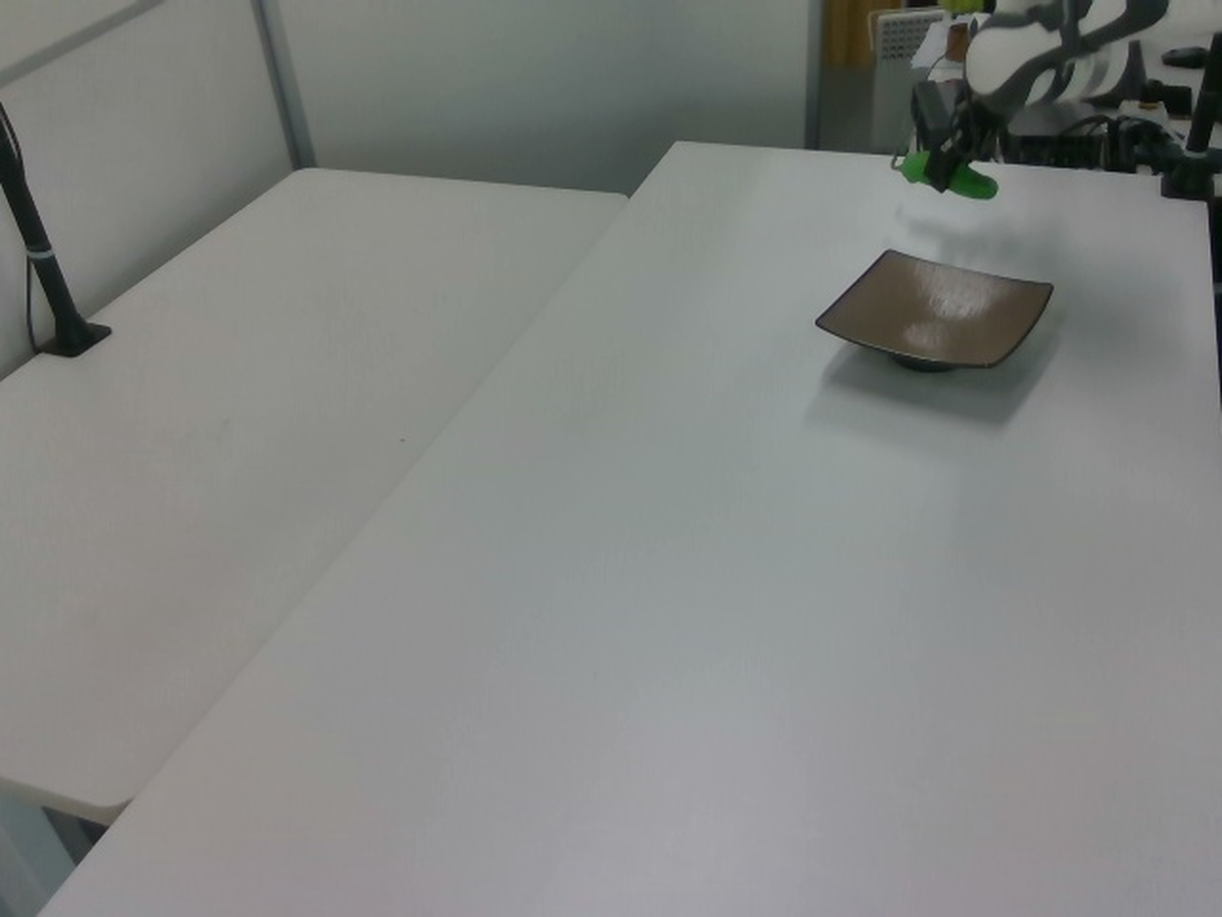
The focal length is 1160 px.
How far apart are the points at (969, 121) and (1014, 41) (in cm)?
23.2
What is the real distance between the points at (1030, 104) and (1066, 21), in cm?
12.1
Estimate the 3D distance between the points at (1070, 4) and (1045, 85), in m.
0.104
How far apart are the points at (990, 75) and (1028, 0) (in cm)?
12.5
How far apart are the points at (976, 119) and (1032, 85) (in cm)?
20.6
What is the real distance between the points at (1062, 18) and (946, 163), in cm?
32.3
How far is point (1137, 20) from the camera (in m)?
1.092
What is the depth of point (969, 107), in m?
1.430
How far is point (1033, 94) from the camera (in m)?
1.246
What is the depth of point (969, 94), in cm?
142.2
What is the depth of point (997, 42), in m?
1.227
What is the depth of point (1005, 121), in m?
1.433
